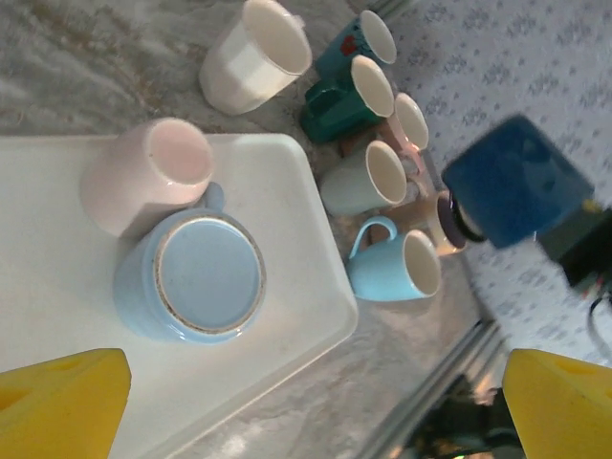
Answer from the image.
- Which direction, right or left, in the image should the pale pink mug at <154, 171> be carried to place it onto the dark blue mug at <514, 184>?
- right
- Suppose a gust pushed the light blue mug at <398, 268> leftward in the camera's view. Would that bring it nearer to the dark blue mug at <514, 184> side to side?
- no
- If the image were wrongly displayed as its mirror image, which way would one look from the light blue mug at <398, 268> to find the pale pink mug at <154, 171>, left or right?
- right
